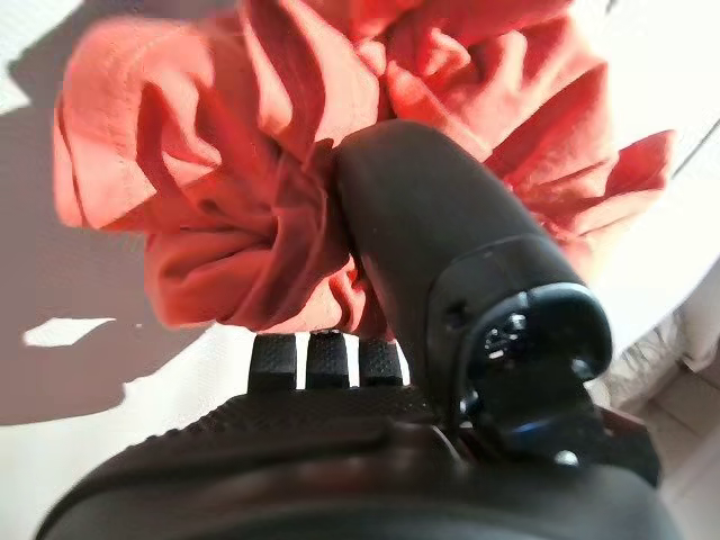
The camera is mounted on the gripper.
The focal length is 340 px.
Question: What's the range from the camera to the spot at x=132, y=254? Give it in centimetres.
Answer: Approximately 24.3 centimetres

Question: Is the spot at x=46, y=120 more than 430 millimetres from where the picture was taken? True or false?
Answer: False

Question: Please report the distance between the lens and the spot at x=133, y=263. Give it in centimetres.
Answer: Approximately 24.7 centimetres

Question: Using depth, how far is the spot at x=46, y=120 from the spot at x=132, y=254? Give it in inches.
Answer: Approximately 3.7 inches

